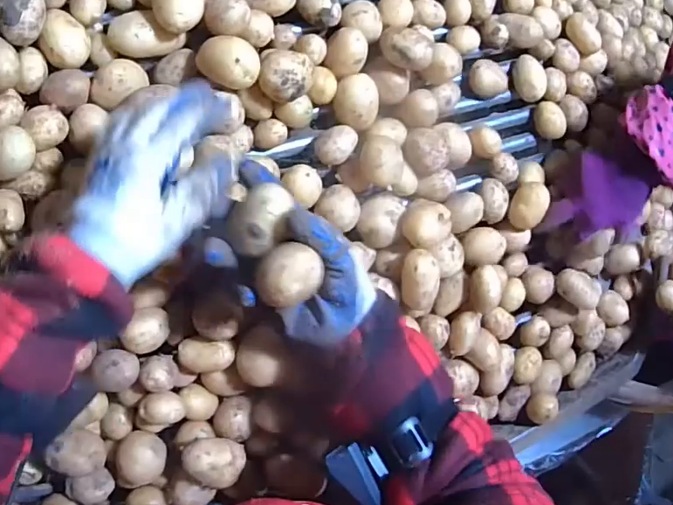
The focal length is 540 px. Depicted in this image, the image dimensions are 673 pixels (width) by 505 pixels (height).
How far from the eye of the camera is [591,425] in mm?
667

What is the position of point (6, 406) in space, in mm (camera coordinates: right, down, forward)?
(-211, 112, 300)

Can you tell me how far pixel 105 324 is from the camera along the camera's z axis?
0.32 metres

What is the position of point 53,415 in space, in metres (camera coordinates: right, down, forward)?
(-0.199, 0.127, 0.345)

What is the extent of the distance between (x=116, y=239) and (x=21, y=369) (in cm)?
10.6

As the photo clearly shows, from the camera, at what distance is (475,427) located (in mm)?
416

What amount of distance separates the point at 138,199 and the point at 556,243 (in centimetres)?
51.2

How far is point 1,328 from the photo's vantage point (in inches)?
11.14

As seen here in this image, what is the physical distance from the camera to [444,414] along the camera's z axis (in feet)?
1.38

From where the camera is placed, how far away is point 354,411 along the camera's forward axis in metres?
0.42

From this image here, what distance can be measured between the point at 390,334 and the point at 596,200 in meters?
0.29

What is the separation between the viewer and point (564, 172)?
1.991 feet

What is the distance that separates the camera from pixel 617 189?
1.741 feet

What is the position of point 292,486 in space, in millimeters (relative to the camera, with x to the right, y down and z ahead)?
(-28, 227, 492)

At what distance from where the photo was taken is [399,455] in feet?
1.34
